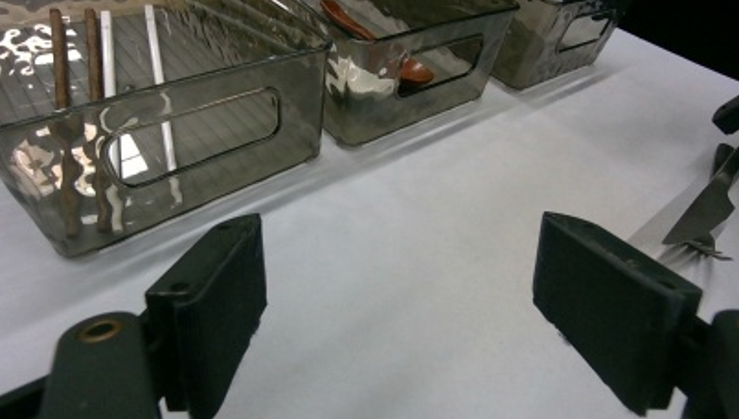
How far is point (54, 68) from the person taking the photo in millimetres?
276

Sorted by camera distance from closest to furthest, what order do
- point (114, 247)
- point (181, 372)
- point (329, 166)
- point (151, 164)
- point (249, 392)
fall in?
point (181, 372), point (249, 392), point (114, 247), point (151, 164), point (329, 166)

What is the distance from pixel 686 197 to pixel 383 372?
266 millimetres

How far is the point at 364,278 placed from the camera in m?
0.205

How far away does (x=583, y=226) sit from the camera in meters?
0.086

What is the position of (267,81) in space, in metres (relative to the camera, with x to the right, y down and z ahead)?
(-0.049, -0.062, 0.193)

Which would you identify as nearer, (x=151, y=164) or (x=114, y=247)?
(x=114, y=247)

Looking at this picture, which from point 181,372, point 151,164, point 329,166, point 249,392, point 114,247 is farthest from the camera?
point 329,166

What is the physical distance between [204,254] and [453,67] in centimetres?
31.4

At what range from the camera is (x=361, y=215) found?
0.764 ft

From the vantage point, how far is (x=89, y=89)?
0.274 meters

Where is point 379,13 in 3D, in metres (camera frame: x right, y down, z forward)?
(0.011, -0.203, 0.413)

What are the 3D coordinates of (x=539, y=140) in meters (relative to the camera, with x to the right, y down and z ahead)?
(0.134, -0.054, 0.312)

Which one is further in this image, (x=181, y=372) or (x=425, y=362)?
(x=425, y=362)

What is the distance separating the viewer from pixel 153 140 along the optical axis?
9.45 inches

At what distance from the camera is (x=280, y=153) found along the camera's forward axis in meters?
0.233

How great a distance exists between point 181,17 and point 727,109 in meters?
0.447

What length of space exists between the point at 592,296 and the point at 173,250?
0.611 ft

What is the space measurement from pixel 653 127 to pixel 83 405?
43.0 cm

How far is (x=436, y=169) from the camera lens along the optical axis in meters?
0.271

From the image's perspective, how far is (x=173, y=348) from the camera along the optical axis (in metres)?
0.068

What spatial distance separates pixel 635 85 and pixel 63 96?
0.495 m
